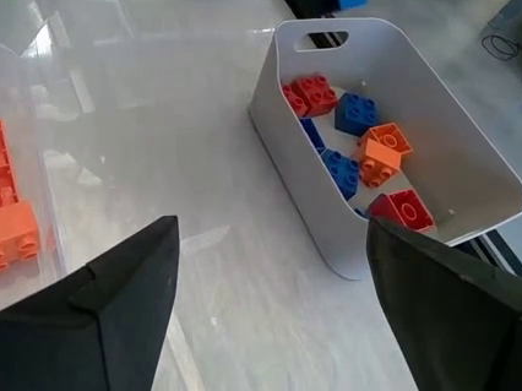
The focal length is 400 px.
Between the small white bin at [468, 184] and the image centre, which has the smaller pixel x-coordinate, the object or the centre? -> the centre
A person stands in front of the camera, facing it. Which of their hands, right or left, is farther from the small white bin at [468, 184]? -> right
